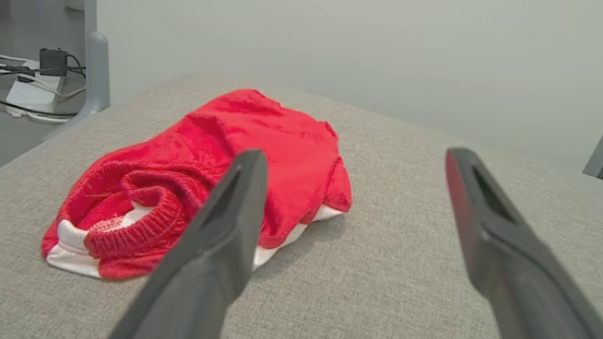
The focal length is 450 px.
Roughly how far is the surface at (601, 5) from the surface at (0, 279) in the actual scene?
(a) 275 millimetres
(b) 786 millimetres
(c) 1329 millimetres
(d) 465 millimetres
(b) 786 millimetres
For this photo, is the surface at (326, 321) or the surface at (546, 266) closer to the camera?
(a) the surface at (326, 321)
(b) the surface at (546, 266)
(b) the surface at (546, 266)
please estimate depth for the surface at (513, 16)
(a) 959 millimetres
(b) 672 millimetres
(b) 672 millimetres
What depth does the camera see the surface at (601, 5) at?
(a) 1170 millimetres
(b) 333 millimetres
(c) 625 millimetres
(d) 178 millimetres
(c) 625 millimetres
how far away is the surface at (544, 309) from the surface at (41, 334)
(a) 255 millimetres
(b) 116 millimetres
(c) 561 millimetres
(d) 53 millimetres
(a) 255 millimetres
